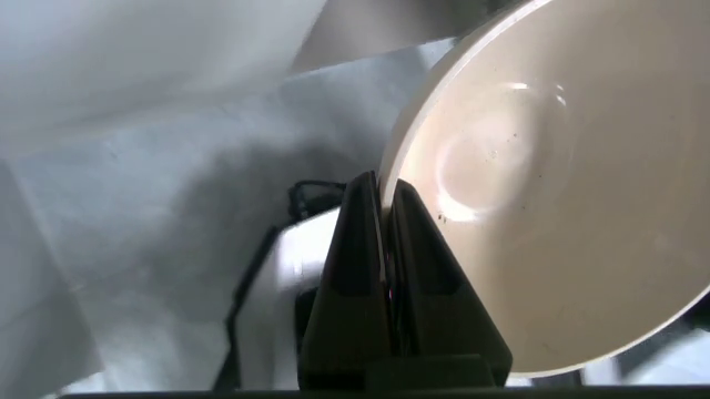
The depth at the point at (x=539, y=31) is 12.5 centimetres.
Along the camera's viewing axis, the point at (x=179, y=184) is 64.8 centimetres out.
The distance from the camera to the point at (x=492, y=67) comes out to 13.5 centimetres.
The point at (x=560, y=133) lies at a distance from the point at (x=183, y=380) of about 78.9 centimetres.
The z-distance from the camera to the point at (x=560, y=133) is 16.4 centimetres.
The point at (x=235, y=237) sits 69.7 centimetres from the camera.
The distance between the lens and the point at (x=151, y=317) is 65.9 centimetres.
